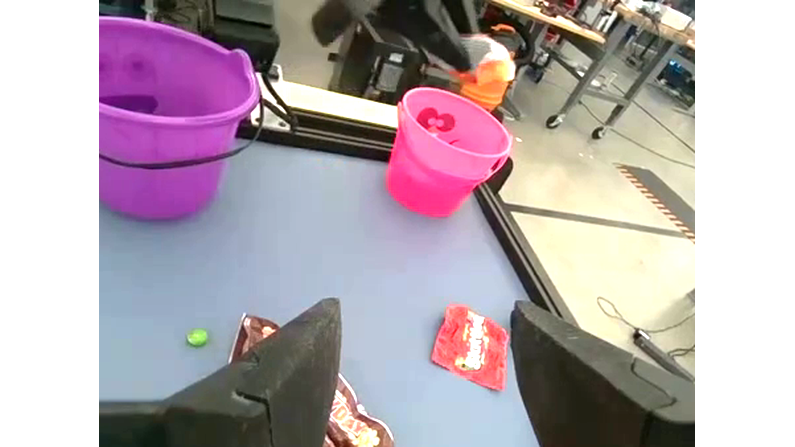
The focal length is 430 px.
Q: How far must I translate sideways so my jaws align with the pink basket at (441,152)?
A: 4.8 cm to the right
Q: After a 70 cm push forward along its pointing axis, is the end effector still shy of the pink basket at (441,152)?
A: No
